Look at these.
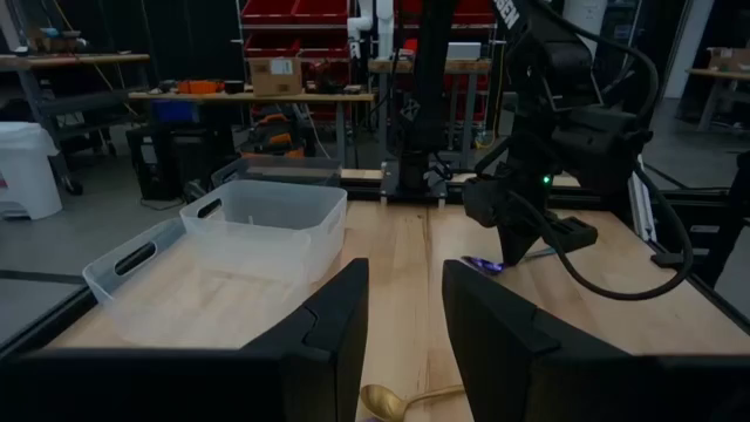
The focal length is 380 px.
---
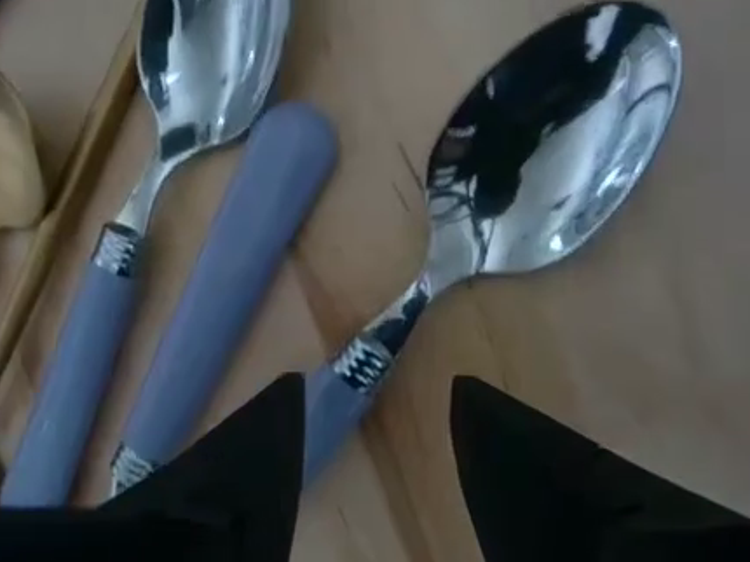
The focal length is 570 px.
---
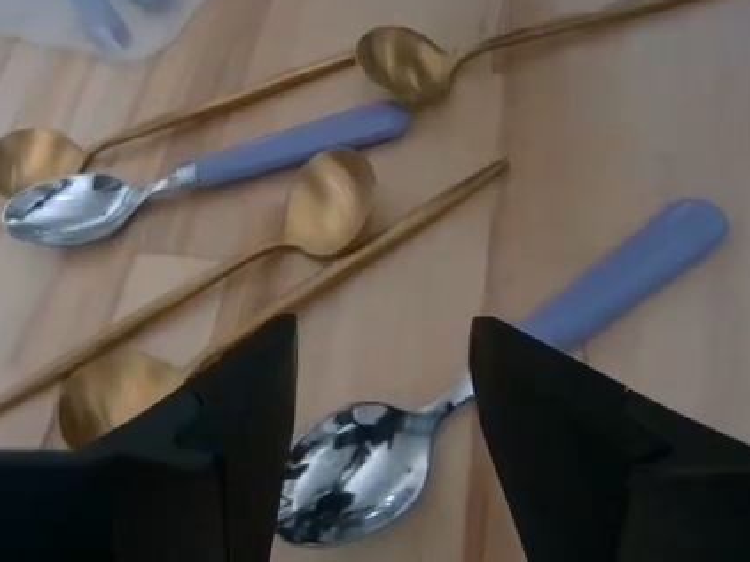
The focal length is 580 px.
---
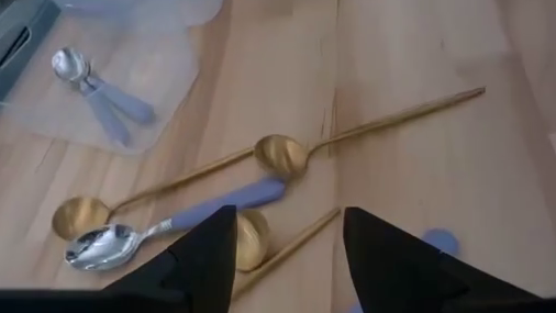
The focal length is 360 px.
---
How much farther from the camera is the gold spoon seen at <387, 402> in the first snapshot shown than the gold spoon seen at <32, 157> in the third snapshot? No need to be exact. 6 centimetres
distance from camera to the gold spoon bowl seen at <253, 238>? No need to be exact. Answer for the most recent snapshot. 23 centimetres
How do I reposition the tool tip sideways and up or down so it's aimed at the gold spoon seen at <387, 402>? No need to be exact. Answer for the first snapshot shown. 0 centimetres to the left / 19 centimetres down
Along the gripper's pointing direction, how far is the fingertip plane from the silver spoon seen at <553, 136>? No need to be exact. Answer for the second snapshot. 1 centimetre
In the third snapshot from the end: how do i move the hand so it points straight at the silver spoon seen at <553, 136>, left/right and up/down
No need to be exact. 3 centimetres to the right / 5 centimetres up
